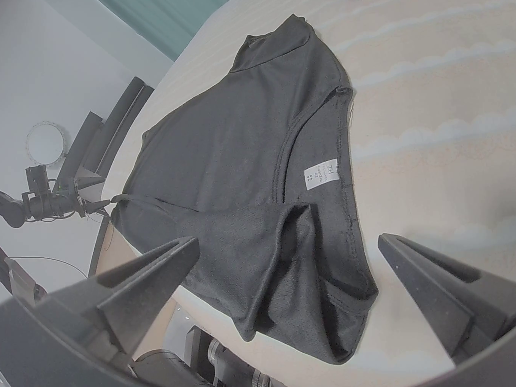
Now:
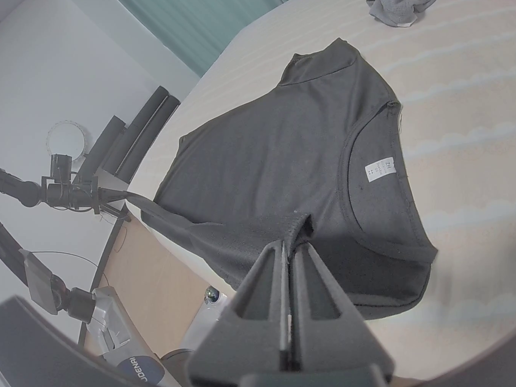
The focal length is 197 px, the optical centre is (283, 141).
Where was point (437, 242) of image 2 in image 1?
[382, 278]
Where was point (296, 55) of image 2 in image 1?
[249, 37]
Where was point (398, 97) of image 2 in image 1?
[352, 80]
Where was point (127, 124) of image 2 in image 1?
[104, 118]
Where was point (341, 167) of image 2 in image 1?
[277, 171]
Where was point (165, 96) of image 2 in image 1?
[141, 87]
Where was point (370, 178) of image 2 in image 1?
[308, 186]
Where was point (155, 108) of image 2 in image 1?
[132, 100]
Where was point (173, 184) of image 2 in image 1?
[135, 184]
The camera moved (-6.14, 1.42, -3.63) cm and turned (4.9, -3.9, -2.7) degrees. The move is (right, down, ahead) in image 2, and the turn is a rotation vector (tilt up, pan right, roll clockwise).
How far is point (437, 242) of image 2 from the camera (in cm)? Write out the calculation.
In image 1: (382, 278)
Lens distortion: too large to triangulate
Depth by eye: about 12.7 cm
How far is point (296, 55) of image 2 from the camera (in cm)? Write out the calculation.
In image 1: (249, 37)
Lens distortion: too large to triangulate
Depth by eye: about 41.5 cm
